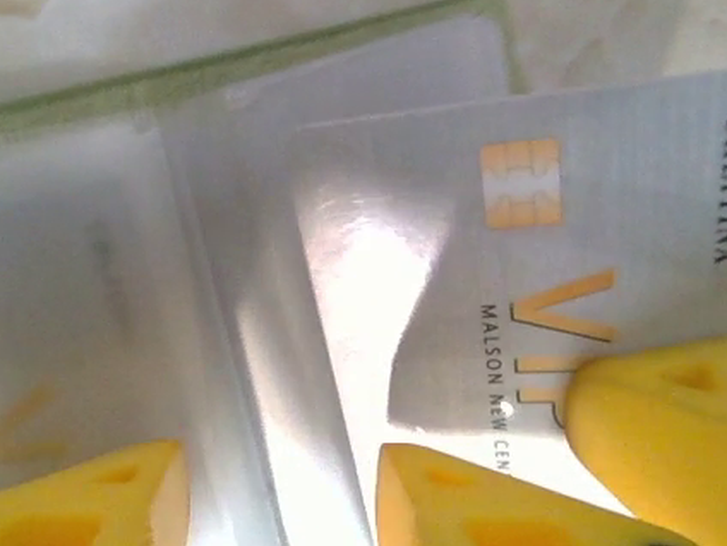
Splitting the image down the middle, would the left piece hold less or more of the credit card at (597, 206) than the right piece?
Answer:
less
In photo terms, if a rope tied to the credit card at (597, 206) is pulled leftwards, does the credit card at (597, 206) move toward the centre or away from the centre?
Answer:
toward the centre
